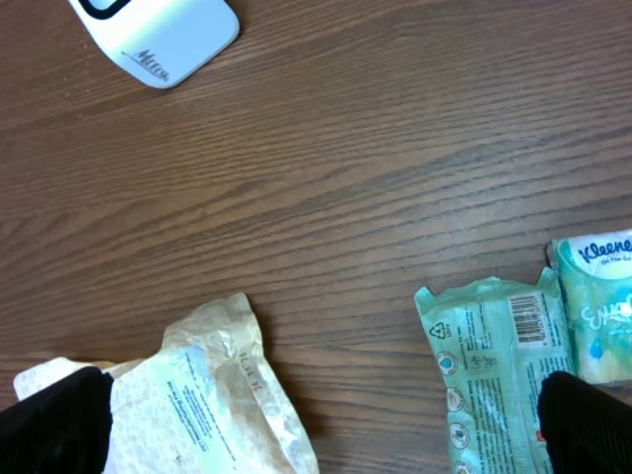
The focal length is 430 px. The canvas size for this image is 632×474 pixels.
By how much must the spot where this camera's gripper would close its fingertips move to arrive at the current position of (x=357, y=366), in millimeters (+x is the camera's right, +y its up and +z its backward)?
(23, -50, -181)

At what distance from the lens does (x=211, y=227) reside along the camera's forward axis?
324 millimetres

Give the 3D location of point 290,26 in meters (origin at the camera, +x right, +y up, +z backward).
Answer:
(-0.018, 0.154, -0.312)

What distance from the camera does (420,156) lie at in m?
0.270

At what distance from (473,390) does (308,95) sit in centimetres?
21.8

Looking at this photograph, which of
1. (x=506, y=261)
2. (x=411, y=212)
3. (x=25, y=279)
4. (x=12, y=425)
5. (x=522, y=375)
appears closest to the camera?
(x=12, y=425)

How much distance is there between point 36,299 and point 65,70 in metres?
0.207

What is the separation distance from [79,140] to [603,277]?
0.406 m

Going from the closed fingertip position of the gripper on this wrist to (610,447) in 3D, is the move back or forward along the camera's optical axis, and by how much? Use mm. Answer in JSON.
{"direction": "back", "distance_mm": 25}

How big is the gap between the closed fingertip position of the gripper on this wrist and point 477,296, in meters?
0.168

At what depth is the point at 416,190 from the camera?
270 mm

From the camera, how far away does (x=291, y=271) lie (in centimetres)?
29.7

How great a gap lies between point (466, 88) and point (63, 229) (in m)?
0.346

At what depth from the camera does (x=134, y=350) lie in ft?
1.122

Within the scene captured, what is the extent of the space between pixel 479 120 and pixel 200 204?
0.207 metres

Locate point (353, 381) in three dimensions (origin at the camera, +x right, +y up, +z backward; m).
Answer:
(0.025, -0.093, -0.276)

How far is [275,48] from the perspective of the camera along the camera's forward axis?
315mm

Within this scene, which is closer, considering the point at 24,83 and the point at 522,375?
the point at 522,375

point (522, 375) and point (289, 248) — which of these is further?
point (289, 248)

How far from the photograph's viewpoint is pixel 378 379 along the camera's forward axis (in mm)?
270

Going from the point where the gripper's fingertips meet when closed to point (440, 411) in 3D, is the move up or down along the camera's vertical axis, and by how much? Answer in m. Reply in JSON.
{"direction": "down", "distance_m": 0.071}

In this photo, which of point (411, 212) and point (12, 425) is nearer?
point (12, 425)

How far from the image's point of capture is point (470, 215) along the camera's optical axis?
0.842 feet

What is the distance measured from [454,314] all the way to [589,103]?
0.473ft

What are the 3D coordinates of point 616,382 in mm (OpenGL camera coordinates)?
(153, -74, -208)

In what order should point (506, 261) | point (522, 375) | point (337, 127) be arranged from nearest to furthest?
point (522, 375) < point (506, 261) < point (337, 127)

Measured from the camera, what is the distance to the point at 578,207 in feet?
0.772
